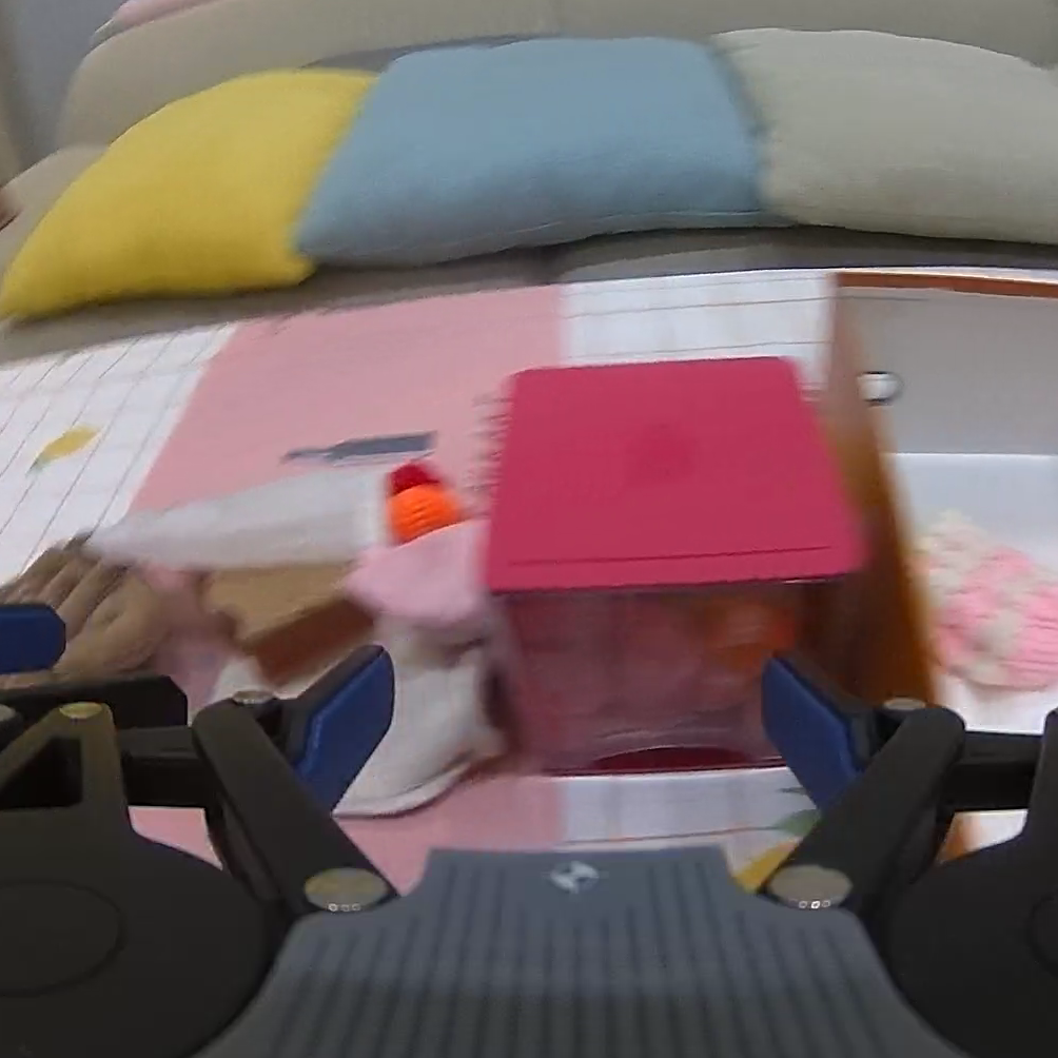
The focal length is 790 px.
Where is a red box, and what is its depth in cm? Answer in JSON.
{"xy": [671, 512], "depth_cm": 24.9}
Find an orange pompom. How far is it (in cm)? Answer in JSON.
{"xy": [425, 508], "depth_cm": 37.9}
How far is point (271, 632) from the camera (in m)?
0.319
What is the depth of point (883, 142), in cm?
59.6
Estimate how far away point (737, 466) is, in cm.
26.1
